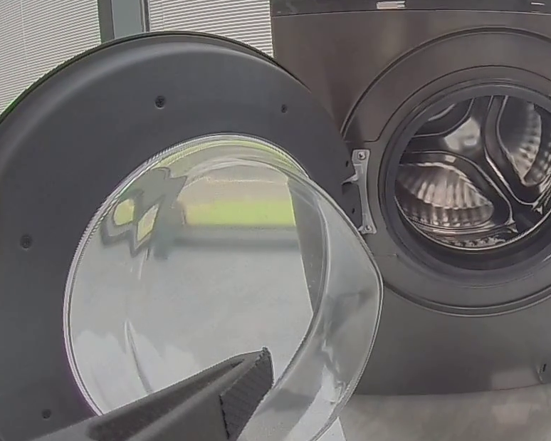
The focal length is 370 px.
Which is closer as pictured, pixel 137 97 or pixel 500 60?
pixel 137 97

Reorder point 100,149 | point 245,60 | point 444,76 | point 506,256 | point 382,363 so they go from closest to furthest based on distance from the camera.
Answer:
point 100,149 < point 245,60 < point 444,76 < point 506,256 < point 382,363

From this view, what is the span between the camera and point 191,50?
28.5 centimetres

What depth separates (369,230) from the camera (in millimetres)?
549

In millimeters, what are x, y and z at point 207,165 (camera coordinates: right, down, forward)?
(-57, -44, 319)

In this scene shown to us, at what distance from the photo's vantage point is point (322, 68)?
459mm

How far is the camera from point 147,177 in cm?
28.7

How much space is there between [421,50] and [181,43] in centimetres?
29.0

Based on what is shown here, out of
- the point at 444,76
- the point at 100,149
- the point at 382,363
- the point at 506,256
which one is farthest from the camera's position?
the point at 382,363

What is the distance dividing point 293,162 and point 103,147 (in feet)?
0.633

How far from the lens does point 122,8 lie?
1.131 m

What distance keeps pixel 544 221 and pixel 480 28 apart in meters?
0.357

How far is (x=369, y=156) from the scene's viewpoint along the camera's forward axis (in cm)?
49.8

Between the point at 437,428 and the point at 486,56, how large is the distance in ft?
2.200

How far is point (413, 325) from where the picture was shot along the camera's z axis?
603mm

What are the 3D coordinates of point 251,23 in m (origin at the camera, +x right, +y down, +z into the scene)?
(-0.109, -0.599, 1.106)

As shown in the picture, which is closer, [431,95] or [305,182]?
[305,182]

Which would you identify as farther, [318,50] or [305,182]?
[318,50]

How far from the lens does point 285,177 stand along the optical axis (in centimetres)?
36.1

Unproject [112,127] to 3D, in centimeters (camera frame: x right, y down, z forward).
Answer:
(-11.5, -5.9, 26.0)

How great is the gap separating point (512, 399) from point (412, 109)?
0.621 metres

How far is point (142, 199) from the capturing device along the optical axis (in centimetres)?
28.7

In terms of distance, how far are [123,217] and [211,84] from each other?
0.122m
